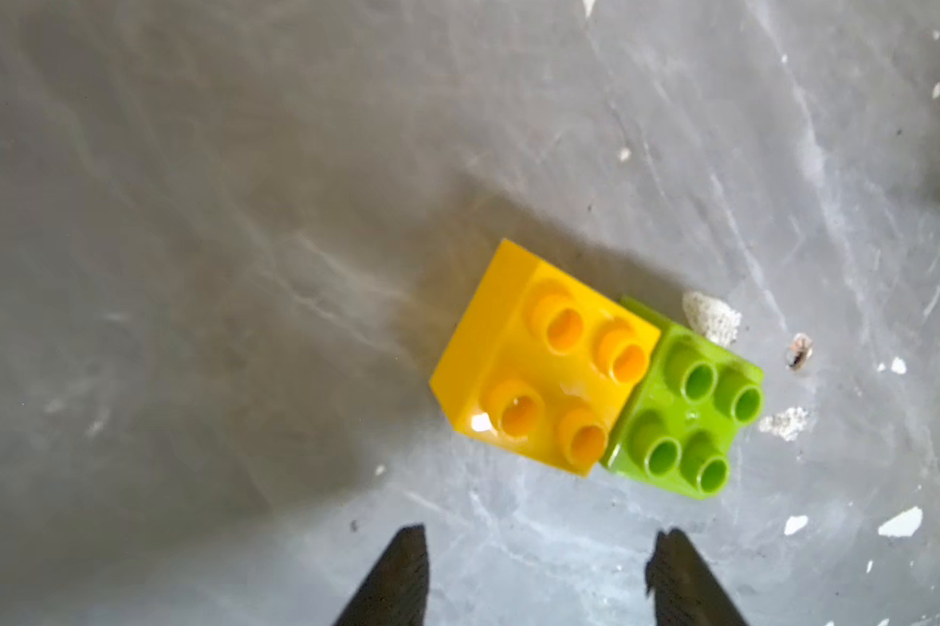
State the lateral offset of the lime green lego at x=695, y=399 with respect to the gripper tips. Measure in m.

right: 0.033 m

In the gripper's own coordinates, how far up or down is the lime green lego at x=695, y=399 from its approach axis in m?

up: 0.016 m

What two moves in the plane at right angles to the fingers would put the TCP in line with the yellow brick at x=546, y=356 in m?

right: 0.003 m, up: 0.029 m

